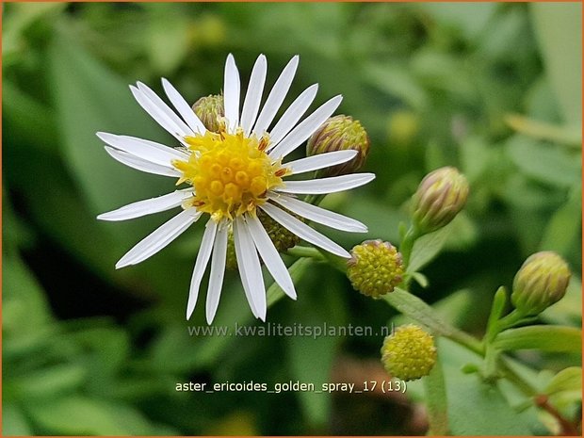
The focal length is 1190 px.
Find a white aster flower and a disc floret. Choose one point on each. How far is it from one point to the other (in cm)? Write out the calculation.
White aster flower: at (235, 181), depth ≈ 6.5 cm
Disc floret: at (229, 173), depth ≈ 6.5 cm
Gap in the image plane ≈ 0.1 cm
Depth gap = 6.5 - 6.5 = 0.0 cm
Straight-line distance = √(gap in the image plane² + depth gap²) = √(0.1² + 0.0²) = 0.1 cm
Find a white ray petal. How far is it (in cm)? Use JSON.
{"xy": [250, 269], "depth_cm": 6.2}
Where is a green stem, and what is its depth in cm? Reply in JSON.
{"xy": [452, 333], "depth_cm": 6.8}
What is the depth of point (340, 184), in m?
0.061
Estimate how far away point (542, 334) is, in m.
0.069
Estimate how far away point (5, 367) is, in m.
0.099
